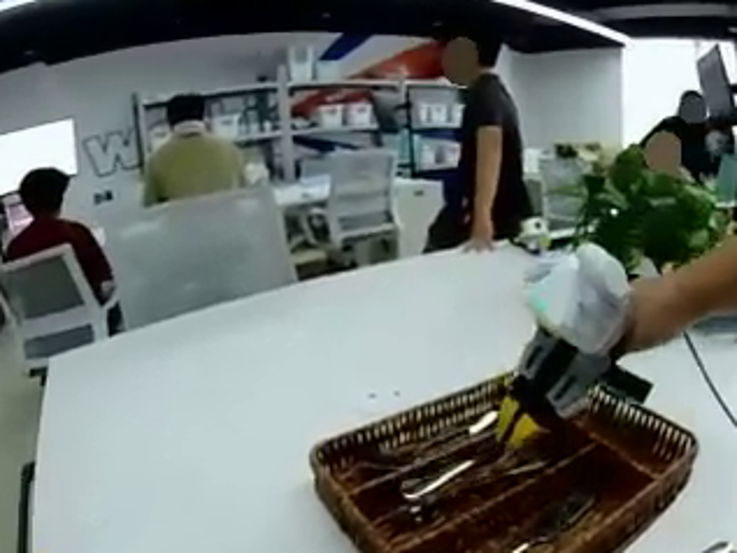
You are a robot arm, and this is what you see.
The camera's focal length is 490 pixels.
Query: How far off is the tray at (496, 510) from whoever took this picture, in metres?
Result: 0.388 m
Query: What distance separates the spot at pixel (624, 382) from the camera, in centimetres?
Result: 36.9 cm
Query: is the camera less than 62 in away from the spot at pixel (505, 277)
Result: yes
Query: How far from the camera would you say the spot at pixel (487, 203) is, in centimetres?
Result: 148.2 cm
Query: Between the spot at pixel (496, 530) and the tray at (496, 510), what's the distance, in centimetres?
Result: 2.1 cm
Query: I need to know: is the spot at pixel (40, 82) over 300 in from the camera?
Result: no
